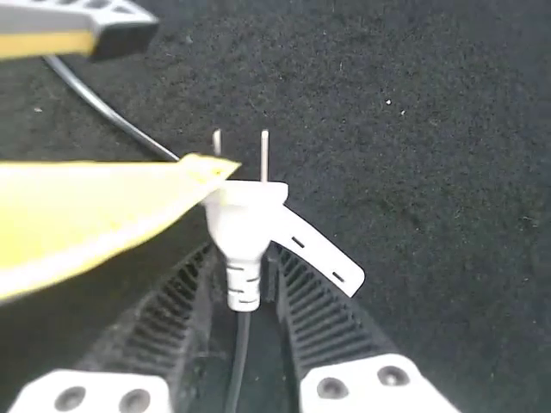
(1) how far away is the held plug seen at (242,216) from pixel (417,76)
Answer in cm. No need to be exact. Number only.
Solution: 13
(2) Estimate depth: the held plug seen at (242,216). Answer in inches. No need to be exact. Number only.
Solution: 5
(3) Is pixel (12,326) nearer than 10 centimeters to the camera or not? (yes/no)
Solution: no
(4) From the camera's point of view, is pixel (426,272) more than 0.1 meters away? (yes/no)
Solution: yes
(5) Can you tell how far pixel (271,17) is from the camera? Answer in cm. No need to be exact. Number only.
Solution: 19
